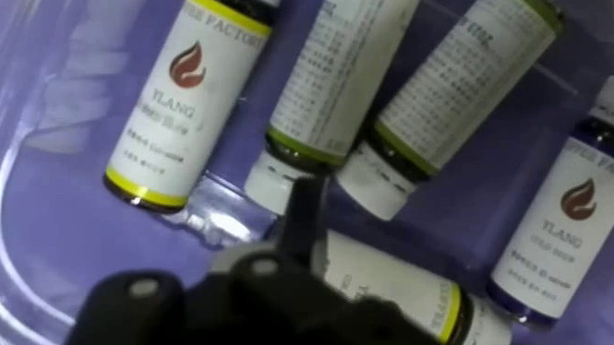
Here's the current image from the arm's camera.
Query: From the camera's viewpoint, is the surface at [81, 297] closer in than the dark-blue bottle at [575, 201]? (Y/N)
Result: N
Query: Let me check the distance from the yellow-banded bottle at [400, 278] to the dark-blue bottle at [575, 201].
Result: 56 mm
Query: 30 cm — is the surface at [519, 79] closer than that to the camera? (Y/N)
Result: Y
